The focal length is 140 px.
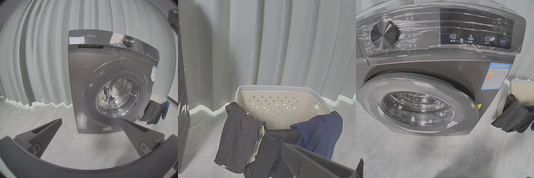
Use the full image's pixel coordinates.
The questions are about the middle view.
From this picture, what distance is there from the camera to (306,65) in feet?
3.483

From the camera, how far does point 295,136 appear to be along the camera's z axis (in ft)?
1.603

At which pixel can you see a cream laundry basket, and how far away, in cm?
(282, 101), 73.4 cm

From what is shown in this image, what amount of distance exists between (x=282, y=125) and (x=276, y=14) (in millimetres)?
641

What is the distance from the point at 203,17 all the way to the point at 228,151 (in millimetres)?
702

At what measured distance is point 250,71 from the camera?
90.8 cm

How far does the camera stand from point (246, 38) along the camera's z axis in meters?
0.820

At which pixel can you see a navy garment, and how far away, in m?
(320, 133), 0.483 m

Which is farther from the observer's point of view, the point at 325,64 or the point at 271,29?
the point at 325,64

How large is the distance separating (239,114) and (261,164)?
0.223 m

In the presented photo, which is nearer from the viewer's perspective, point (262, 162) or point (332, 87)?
point (262, 162)

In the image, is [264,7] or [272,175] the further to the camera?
[264,7]

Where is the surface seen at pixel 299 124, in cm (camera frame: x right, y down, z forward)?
(12.0, 12.3, 52.2)

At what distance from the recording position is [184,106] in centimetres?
64.0

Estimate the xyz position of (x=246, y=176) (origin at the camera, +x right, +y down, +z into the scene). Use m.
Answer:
(-0.064, 0.377, 0.563)

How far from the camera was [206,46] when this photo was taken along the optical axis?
29.85 inches

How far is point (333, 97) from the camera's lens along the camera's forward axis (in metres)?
1.329

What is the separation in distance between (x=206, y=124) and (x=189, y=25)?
2.080 ft

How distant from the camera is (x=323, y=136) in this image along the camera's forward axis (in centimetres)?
48.1
